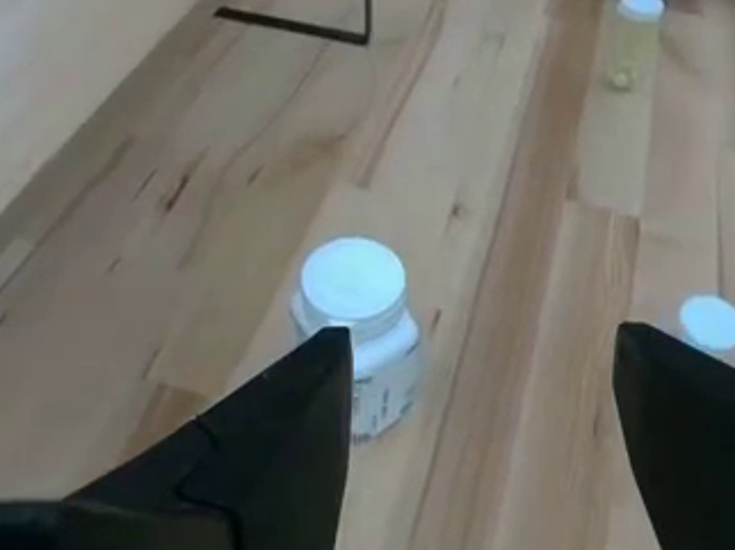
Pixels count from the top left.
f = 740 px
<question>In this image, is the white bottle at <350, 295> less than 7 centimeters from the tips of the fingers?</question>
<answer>nope</answer>
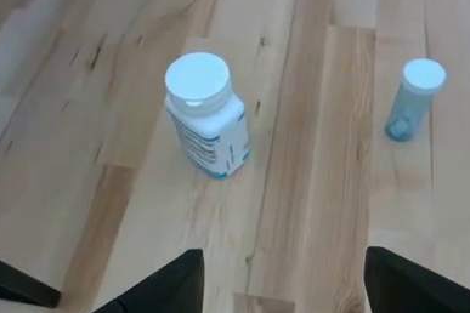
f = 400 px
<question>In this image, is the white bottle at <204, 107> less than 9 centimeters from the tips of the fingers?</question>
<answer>nope</answer>
